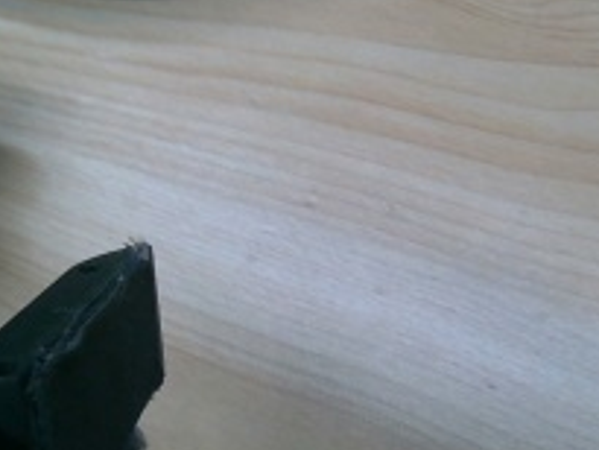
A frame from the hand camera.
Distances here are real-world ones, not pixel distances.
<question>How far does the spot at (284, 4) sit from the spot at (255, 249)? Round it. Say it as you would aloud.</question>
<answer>eight centimetres</answer>
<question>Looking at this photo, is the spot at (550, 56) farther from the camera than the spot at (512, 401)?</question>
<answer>yes</answer>
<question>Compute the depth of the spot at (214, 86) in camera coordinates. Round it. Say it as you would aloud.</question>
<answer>seventeen centimetres</answer>
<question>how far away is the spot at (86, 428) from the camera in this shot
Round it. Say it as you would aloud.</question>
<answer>seven centimetres</answer>
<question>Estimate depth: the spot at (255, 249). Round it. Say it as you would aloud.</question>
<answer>fifteen centimetres</answer>
